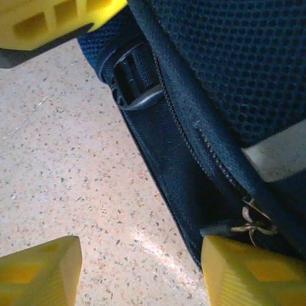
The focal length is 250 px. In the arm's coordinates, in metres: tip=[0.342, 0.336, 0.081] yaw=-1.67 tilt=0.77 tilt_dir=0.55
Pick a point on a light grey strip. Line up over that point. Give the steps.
Light grey strip: pixel (296, 150)
Going straight down, the gripper lands at: (197, 224)
Offset right in the image ≈ 0.051 m
Offset up in the image ≈ 0.030 m
Image right, in the arm's axes = (cos(yaw), sin(yaw)) = (cos(-1.67), sin(-1.67)) = (-0.099, -0.995)
Image up, in the arm's axes = (-sin(yaw), cos(yaw)) = (0.995, -0.099)
Move = offset right × image right + offset up × image up = 0.051 × (-0.099, -0.995) + 0.030 × (0.995, -0.099) = (0.025, -0.054) m
New position = tip + move = (0.342, 0.336) + (0.025, -0.054) = (0.367, 0.282) m
Length of the move = √(0.025² + (-0.054)²) = 0.060 m
Lined up already (within 0.02 m)? 0.060 ≥ 0.02, so no
